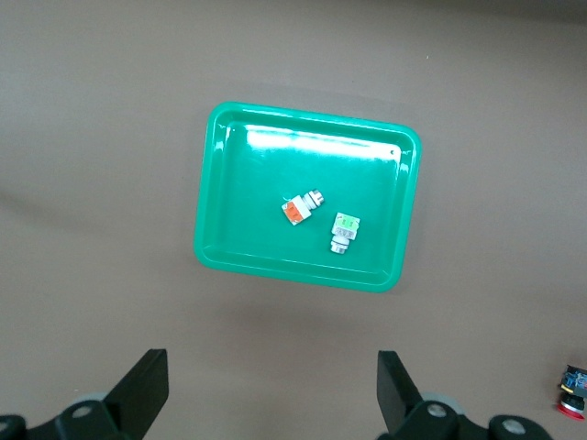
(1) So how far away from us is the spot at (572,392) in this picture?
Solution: Measured from the camera, the spot at (572,392) is 22.7 inches away.
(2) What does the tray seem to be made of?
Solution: Shiny plastic
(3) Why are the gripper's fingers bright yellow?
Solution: The gripper's fingers are actually black, not yellow.
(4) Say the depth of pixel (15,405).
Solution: From the lens, pixel (15,405) is about 24.9 inches away.
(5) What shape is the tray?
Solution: It is a rectangle with rounded corners.
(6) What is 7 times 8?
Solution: 56
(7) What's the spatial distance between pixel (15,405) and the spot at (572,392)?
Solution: From pixel (15,405) to the spot at (572,392) it is 37.6 inches.
